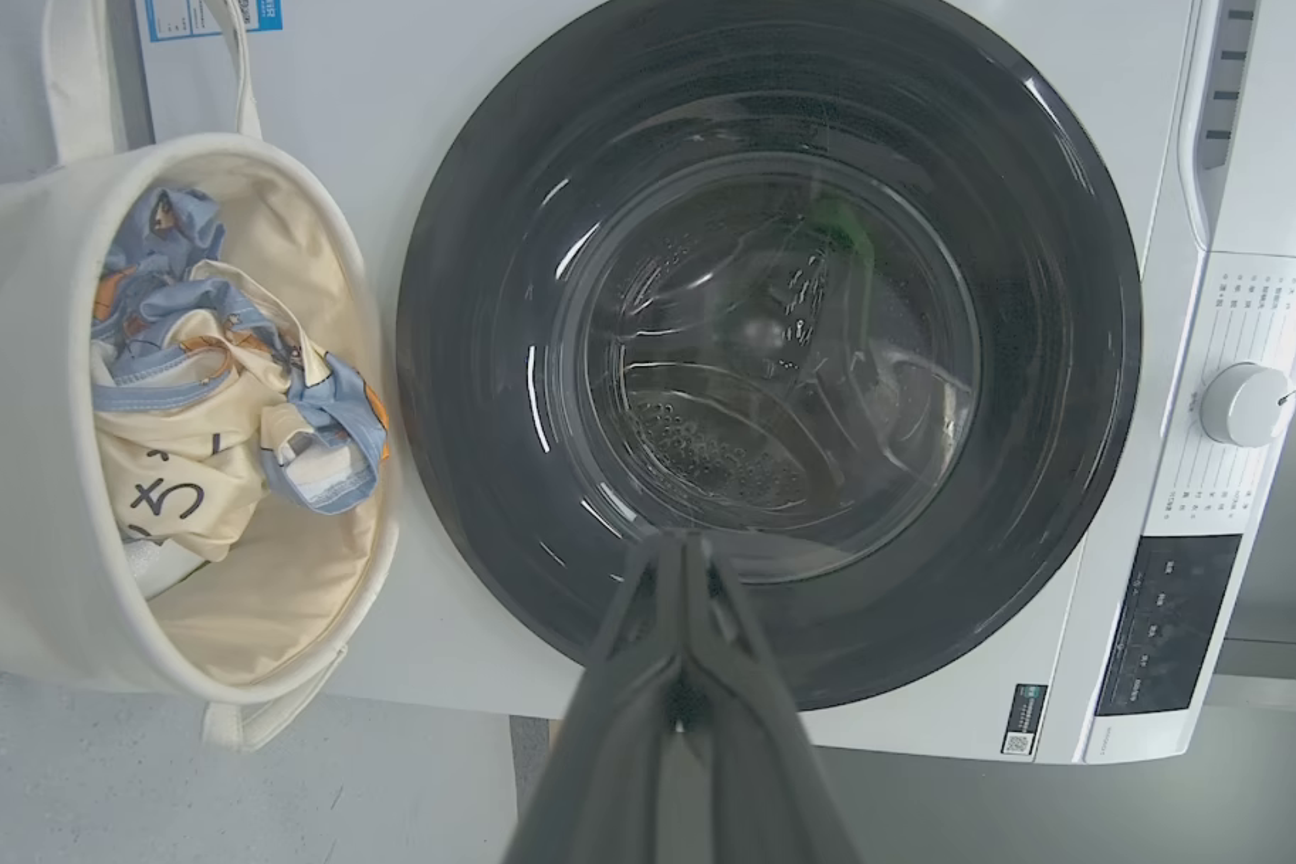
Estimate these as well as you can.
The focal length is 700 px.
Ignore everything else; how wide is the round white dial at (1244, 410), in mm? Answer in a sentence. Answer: The round white dial at (1244, 410) is roughly 54 millimetres across.
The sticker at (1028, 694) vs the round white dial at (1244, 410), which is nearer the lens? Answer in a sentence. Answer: When the sticker at (1028, 694) and the round white dial at (1244, 410) are compared by distance to the camera, the closer is the round white dial.
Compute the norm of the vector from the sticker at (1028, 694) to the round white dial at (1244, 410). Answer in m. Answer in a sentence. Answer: The distance separating the sticker at (1028, 694) and the round white dial at (1244, 410) is roughly 0.251 metres.
